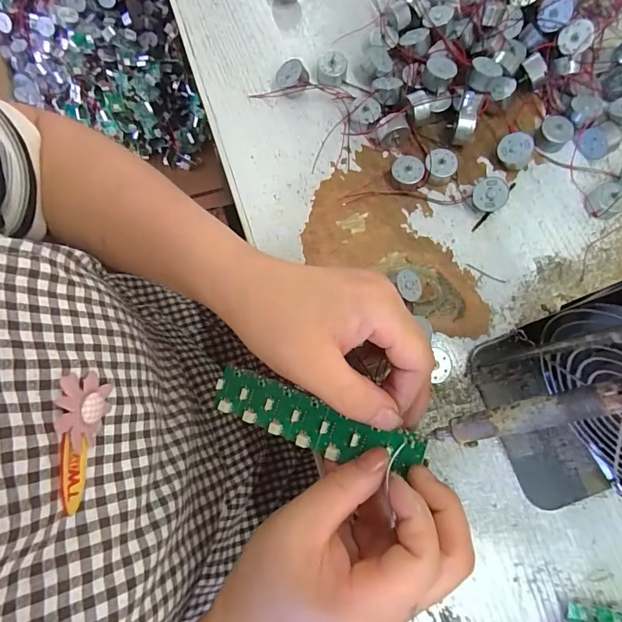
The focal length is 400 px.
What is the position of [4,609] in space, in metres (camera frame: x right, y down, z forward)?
(-0.123, 0.119, 0.162)

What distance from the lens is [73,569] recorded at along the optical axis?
0.183m

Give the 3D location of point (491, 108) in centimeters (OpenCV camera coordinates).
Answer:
(14.1, -15.7, 31.4)

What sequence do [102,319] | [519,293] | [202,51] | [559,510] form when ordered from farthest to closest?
[202,51], [519,293], [559,510], [102,319]

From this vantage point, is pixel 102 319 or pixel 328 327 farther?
pixel 102 319

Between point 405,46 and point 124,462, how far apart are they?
0.352m

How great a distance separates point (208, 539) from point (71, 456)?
0.133 meters

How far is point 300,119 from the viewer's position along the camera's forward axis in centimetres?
32.1

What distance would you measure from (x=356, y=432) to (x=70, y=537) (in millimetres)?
149

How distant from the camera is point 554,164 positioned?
312mm

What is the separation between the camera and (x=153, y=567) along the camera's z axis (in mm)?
211

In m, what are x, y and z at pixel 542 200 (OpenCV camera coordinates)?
(0.175, -0.083, 0.305)

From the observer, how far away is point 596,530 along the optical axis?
0.252 m

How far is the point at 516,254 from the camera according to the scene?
0.963ft

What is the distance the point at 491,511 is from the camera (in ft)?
0.837

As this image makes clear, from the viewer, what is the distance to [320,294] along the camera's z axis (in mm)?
191

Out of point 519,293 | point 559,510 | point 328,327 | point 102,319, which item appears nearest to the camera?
point 328,327

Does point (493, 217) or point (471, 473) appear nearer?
point (471, 473)

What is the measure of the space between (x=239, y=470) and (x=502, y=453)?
22.9 centimetres

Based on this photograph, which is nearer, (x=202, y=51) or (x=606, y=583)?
(x=606, y=583)

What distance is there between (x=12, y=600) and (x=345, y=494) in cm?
14.5

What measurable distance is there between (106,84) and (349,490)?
1.785ft

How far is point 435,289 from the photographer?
290 mm
